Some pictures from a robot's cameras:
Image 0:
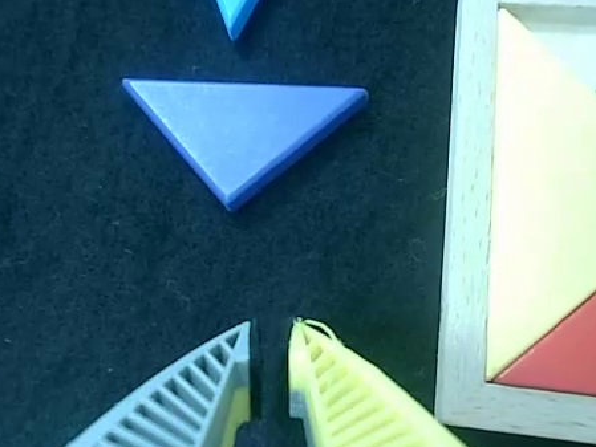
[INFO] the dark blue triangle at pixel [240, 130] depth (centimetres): 15.5
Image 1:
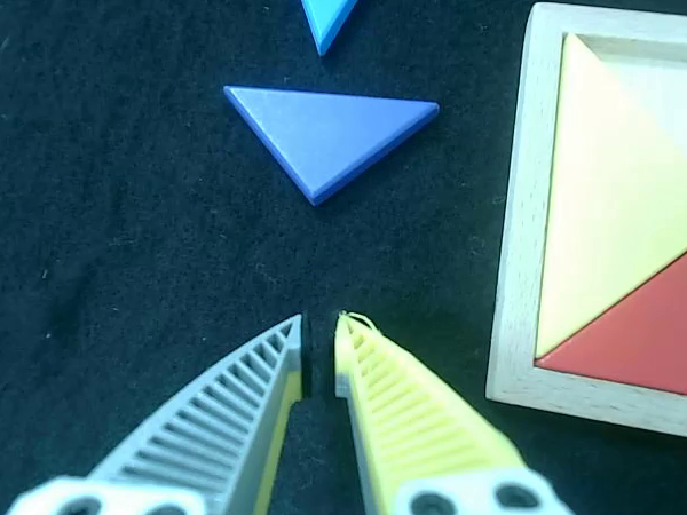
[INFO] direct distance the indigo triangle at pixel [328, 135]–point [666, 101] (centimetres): 10.1
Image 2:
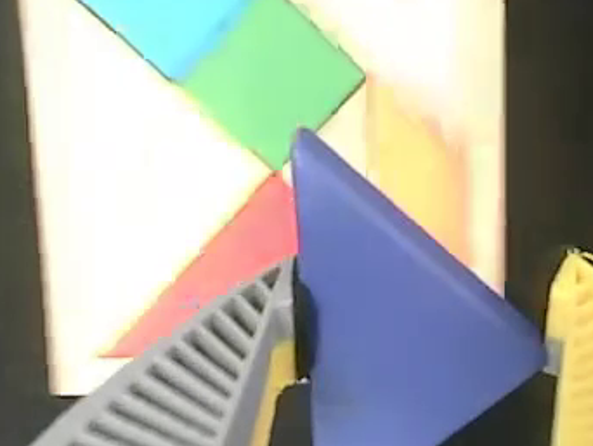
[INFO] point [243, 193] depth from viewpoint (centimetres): 20.9
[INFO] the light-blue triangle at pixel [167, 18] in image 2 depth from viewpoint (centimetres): 19.8
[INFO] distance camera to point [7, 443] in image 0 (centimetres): 14.5
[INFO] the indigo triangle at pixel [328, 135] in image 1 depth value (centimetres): 15.1
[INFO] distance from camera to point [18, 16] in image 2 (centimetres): 20.0
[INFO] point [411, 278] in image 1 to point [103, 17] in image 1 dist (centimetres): 13.7
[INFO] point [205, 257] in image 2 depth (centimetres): 21.3
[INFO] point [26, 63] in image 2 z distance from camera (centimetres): 20.3
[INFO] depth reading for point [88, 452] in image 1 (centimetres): 14.5
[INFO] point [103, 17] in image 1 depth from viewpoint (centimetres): 17.5
